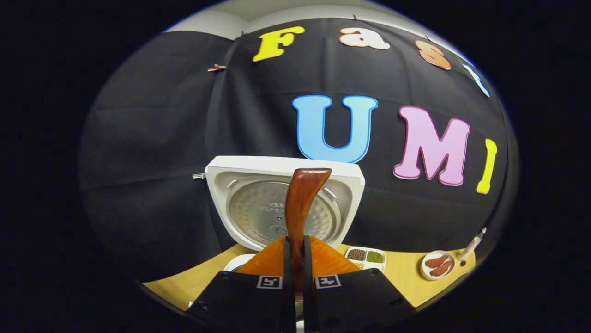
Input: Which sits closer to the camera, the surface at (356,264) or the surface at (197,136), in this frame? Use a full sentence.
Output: Between the surface at (197,136) and the surface at (356,264), the nearer to the camera turns out to be the surface at (356,264).
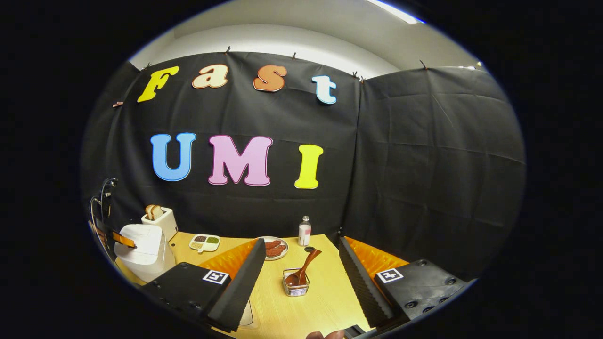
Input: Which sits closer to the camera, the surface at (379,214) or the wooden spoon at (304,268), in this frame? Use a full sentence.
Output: Between the wooden spoon at (304,268) and the surface at (379,214), the nearer to the camera turns out to be the wooden spoon at (304,268).
